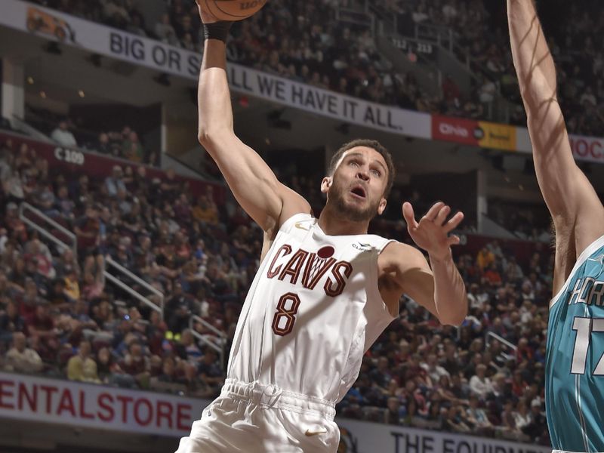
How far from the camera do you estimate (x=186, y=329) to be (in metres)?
12.3

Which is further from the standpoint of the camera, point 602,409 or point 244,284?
point 244,284

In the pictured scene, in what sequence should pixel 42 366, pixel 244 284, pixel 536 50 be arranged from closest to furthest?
1. pixel 536 50
2. pixel 42 366
3. pixel 244 284

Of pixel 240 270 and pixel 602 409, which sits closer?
pixel 602 409

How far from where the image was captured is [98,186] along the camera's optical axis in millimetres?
13875

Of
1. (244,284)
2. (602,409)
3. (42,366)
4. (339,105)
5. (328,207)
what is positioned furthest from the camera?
(339,105)

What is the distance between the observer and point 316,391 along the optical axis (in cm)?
371

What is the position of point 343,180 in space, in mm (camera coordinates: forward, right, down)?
(4055, 176, -199)

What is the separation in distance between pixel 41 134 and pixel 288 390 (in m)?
11.8

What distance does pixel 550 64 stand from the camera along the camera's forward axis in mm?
3152

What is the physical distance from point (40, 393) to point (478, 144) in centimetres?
1154

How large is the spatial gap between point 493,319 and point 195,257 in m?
5.43

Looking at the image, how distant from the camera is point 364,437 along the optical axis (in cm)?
1211

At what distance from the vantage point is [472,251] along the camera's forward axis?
18641 mm

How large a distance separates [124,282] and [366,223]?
29.7 feet

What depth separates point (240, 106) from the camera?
710 inches

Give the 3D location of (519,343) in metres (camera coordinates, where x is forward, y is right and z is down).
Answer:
(15.34, 3.53, 1.90)

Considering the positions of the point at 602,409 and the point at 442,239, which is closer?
the point at 602,409

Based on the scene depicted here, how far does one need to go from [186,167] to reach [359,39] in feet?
16.4

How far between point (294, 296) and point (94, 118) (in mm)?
14133

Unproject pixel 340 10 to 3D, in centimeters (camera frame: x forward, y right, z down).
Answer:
(1997, 80, -456)

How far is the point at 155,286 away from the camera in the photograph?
12781 mm

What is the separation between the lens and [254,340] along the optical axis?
3.77m
